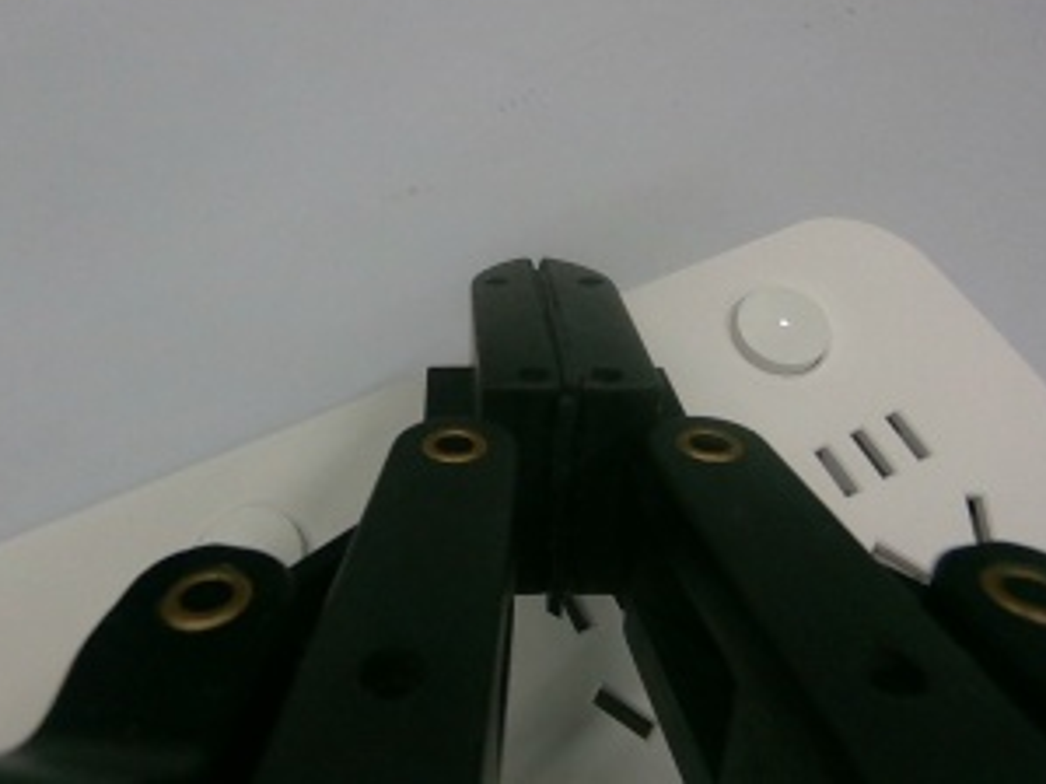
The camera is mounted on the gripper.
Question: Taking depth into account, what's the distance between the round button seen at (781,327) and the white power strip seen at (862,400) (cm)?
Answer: 1.6 centimetres

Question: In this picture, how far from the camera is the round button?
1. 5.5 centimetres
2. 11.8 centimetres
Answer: 2

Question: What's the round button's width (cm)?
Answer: 1.5 centimetres

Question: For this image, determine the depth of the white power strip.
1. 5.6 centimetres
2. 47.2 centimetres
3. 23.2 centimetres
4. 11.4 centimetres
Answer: 4

